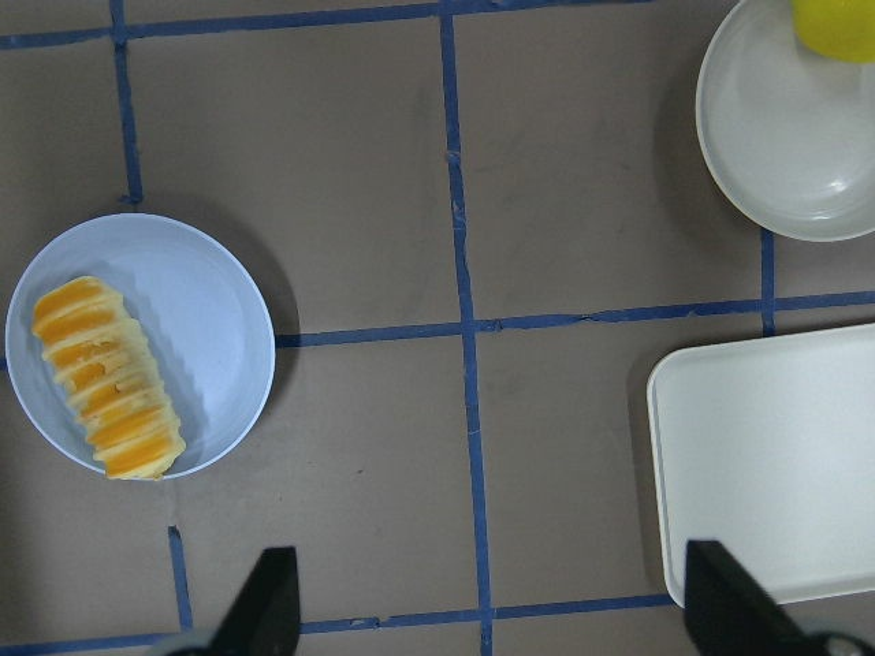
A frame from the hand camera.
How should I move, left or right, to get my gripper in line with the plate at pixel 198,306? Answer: Left!
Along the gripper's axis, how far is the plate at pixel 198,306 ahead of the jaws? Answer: 33.8 cm more.
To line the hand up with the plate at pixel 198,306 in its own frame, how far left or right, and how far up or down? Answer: The gripper should go 20.0 cm to the left and 3.7 cm up.
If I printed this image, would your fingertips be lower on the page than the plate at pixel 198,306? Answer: Yes.
